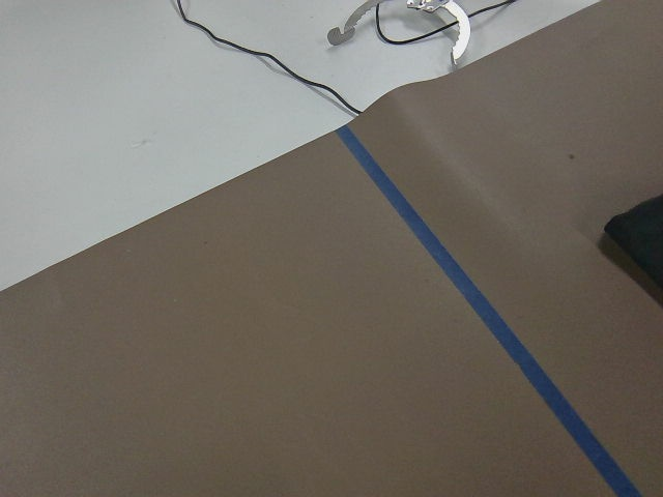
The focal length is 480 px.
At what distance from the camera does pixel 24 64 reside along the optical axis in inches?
24.73

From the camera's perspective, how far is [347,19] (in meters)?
0.60

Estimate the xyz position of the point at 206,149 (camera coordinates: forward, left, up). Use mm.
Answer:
(519, 135, 110)

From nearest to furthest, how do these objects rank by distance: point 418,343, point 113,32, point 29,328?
point 418,343
point 29,328
point 113,32

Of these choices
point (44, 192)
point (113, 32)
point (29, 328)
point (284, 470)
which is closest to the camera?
point (284, 470)

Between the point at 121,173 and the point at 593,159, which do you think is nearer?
the point at 593,159

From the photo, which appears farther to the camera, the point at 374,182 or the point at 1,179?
the point at 1,179

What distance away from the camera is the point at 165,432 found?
276 mm

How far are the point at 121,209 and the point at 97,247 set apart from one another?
0.521 feet

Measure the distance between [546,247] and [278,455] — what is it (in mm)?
204

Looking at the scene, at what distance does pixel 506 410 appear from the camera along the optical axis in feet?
0.85

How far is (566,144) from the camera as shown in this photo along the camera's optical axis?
1.123ft

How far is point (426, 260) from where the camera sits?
0.31 m

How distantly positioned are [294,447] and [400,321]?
0.09m

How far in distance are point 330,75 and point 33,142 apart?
0.35m

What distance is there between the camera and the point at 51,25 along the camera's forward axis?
0.67m

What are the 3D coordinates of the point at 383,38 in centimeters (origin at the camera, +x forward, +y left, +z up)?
(57.9, -6.2, 25.6)

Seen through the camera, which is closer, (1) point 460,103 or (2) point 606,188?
(2) point 606,188

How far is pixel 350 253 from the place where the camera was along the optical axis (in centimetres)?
31.8

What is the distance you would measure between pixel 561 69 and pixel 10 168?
1.847ft

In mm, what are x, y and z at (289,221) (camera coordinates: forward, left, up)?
(336, 30, 21)

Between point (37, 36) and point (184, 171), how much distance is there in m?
0.36

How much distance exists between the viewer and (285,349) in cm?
29.2
